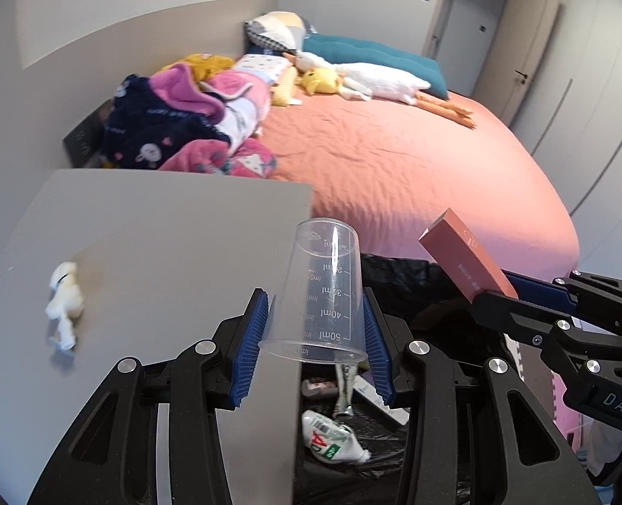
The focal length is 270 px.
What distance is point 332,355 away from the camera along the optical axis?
102mm

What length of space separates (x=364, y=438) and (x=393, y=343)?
0.473 metres

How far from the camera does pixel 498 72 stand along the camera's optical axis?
5.987ft

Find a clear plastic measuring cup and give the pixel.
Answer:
(319, 291)

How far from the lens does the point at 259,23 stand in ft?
3.779

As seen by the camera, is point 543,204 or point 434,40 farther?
point 434,40

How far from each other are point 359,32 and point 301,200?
2629 mm

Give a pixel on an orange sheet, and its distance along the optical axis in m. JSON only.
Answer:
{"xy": [400, 169], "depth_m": 0.894}

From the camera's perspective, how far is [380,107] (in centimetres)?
117.8

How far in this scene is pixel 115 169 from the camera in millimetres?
327

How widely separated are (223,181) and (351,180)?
0.554m

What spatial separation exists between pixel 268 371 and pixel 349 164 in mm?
777

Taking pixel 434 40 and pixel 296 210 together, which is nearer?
pixel 296 210

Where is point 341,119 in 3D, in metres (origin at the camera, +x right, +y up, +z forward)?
(0.129, 0.563, 1.040)

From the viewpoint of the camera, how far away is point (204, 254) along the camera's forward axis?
27.0 cm

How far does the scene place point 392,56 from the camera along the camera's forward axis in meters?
1.369

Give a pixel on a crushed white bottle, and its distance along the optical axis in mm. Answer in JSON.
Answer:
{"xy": [335, 439], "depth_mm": 370}

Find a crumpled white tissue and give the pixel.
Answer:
[65,304]

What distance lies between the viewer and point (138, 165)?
0.418 meters

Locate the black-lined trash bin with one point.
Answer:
[356, 473]

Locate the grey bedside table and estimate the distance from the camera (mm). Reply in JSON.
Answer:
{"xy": [160, 230], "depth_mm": 278}

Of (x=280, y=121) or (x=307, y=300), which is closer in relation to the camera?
(x=307, y=300)

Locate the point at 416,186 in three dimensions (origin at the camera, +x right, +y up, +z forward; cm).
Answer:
(36.2, 22.6, 85.5)
